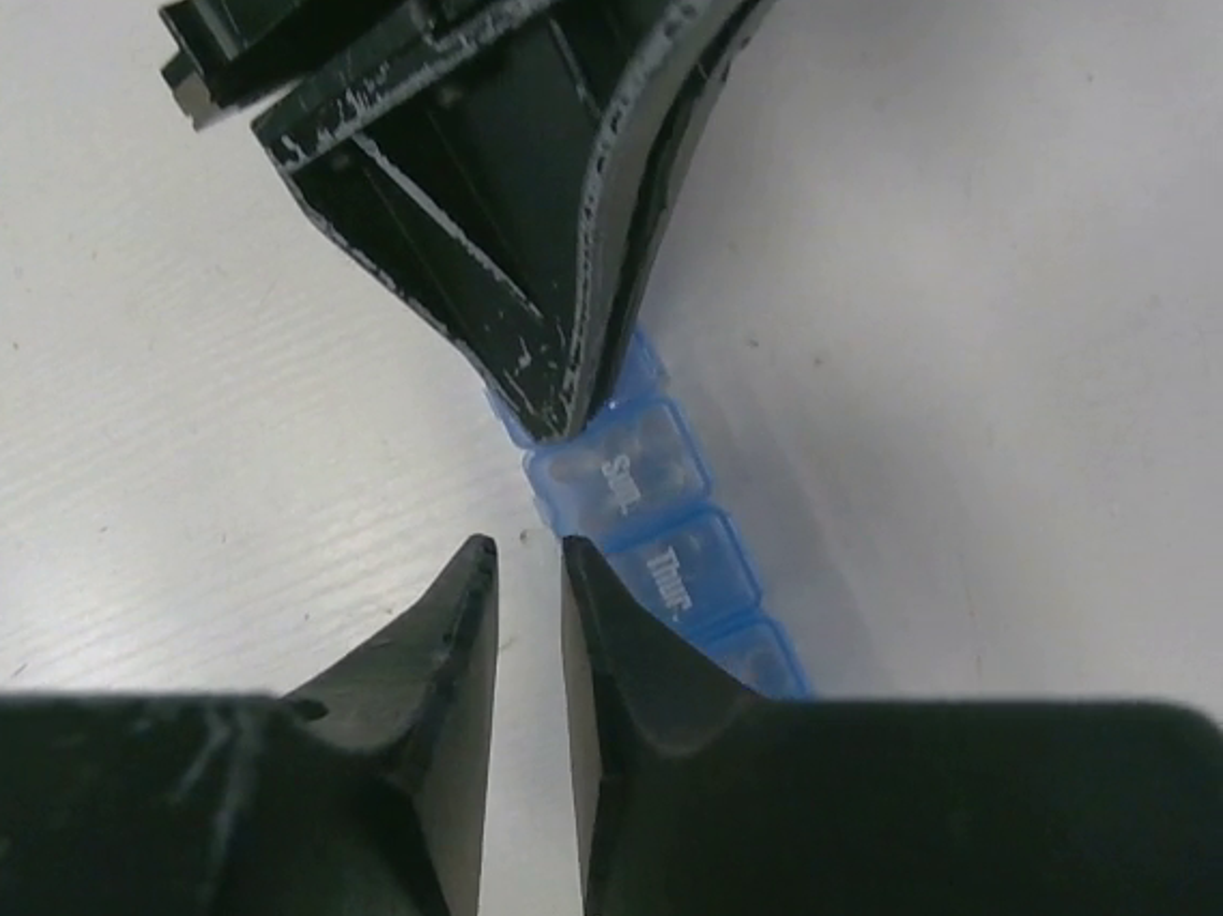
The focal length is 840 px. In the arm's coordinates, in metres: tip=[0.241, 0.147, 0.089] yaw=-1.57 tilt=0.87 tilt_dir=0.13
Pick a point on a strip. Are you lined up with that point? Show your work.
Strip: at (675, 549)
Spot straight below the gripper: (564, 525)
Error right in the picture ≈ 0.026 m
Error up in the picture ≈ -0.006 m
Picture right, in the arm's axes = (cos(yaw), sin(yaw)) = (cos(-1.57), sin(-1.57)) = (0.001, -1.000)
Picture up, in the arm's axes = (-sin(yaw), cos(yaw)) = (1.000, 0.001)
Move = error right · picture right + error up · picture up = 0.026 · (0.001, -1.000) + (-0.006) · (1.000, 0.001) = (-0.006, -0.026) m
Goal = tip + move = (0.241, 0.147) + (-0.006, -0.026) = (0.235, 0.121) m
Length of the move = √((-0.006)² + (-0.026)²) = 0.027 m
Lined up (within 0.02 m)? 0.027 ≥ 0.02, so no
